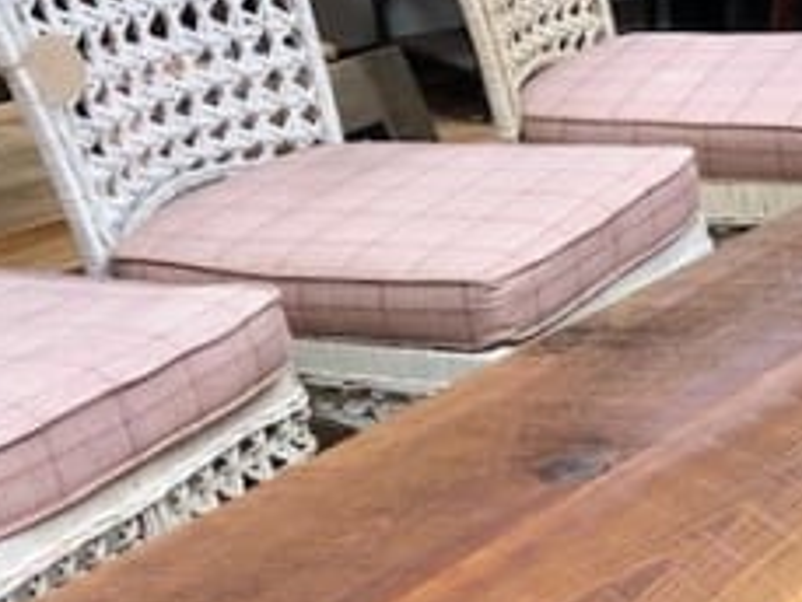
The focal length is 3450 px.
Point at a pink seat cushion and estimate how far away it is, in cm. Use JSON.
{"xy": [422, 232], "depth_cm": 302.3}
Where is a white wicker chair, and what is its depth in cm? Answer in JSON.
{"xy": [649, 75], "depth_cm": 359.9}
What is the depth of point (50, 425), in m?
2.589
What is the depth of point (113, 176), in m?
3.150
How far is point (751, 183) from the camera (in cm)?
349.0
